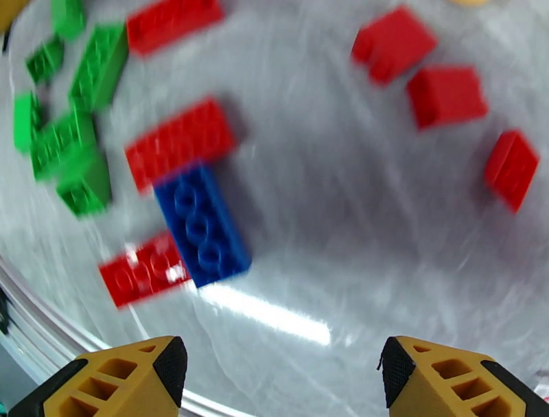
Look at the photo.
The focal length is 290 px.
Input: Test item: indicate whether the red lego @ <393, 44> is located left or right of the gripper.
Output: Right, no doubt.
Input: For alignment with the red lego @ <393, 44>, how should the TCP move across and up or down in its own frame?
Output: You'd move 5.8 centimeters right and 10.6 centimeters up.
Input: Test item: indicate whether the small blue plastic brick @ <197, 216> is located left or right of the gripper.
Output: Left, no doubt.
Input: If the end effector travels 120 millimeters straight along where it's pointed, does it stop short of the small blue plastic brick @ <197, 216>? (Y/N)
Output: N
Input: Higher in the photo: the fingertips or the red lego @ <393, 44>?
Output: The red lego @ <393, 44> is higher in the photo.
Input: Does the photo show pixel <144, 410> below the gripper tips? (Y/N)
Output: Y.
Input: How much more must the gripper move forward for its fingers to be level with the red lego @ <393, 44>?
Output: The red lego @ <393, 44> is 9.5 centimeters ahead.
